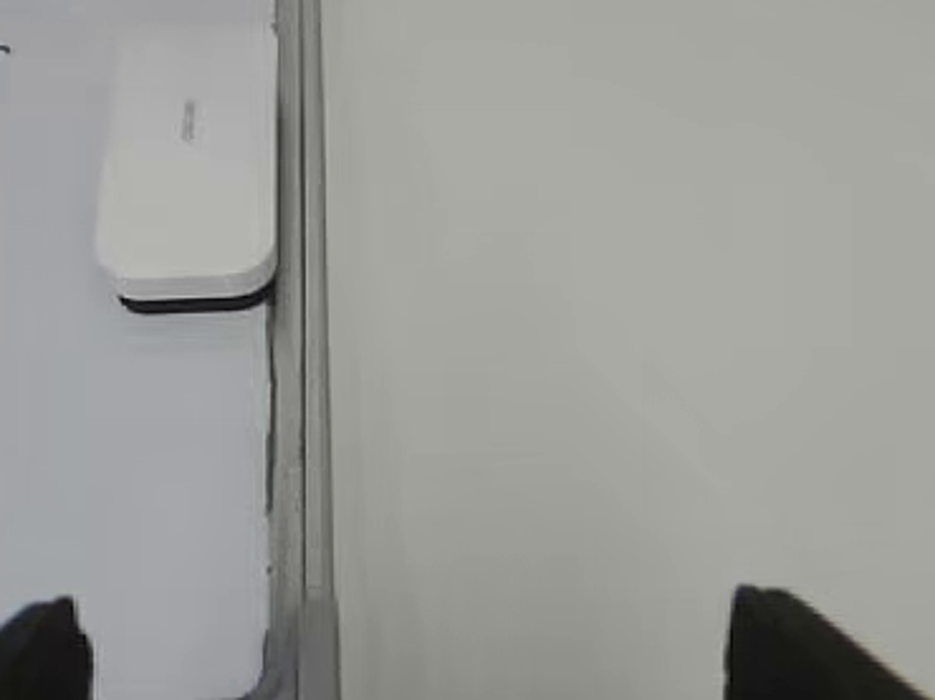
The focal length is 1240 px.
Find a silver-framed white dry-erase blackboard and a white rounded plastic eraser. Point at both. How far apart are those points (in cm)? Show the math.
Silver-framed white dry-erase blackboard: pixel (304, 241), depth ≈ 44.7 cm
White rounded plastic eraser: pixel (195, 157), depth ≈ 43.3 cm
Difference across the image ≈ 4.5 cm
Depth difference = 44.7 - 43.3 = 1.4 cm
Distance = √(difference across the image² + depth difference²) = √(4.5² + 1.4²) = 4.7 cm
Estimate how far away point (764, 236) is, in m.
0.454
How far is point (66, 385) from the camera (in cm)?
40.7
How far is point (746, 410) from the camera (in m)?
0.406
